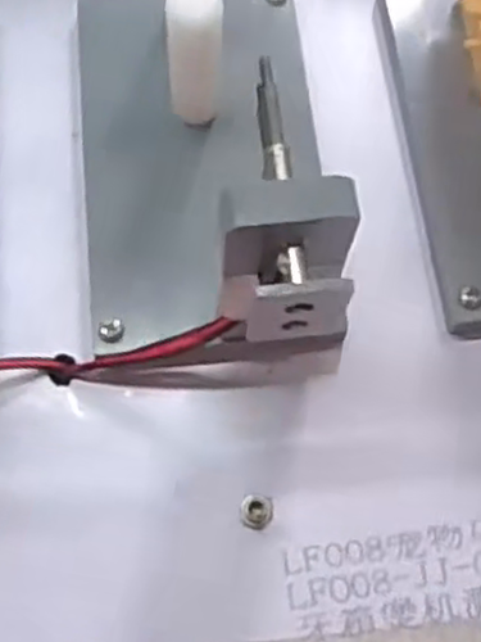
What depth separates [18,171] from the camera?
27.7cm

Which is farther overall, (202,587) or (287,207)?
(202,587)

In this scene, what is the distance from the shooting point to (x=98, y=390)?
0.843 feet

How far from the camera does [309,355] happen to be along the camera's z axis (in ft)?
0.857

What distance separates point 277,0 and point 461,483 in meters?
0.156

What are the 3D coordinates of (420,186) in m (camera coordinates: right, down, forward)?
(0.054, -0.041, 0.277)

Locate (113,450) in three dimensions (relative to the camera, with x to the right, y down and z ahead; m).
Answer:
(-0.034, 0.033, 0.252)

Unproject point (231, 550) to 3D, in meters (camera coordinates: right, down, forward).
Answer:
(-0.002, 0.057, 0.245)

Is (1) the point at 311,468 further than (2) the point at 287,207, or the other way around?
(1) the point at 311,468

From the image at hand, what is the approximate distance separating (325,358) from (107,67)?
0.110m

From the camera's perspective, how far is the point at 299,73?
0.282m

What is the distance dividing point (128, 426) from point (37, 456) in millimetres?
25

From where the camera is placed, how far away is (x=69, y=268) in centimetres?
26.9

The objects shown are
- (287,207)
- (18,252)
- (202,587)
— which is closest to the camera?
(287,207)

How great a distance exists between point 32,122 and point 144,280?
68 mm

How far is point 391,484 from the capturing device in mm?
252

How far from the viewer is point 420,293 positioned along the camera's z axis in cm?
26.8

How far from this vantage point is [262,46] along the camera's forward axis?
11.11 inches

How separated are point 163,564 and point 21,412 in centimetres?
5.5

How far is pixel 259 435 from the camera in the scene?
0.254 meters

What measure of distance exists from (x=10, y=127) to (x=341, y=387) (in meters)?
0.127

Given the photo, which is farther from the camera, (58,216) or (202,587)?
(58,216)

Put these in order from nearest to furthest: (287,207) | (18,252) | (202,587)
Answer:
(287,207) → (202,587) → (18,252)
